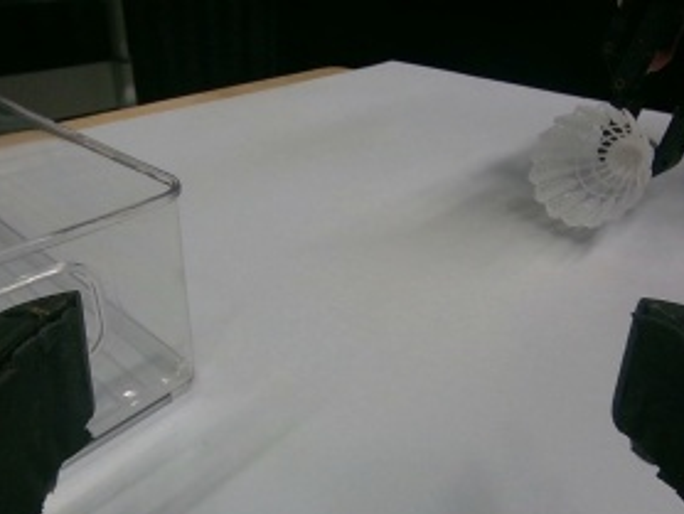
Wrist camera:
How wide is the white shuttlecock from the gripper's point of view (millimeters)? 66 millimetres.
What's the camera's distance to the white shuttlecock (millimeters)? 308 millimetres.
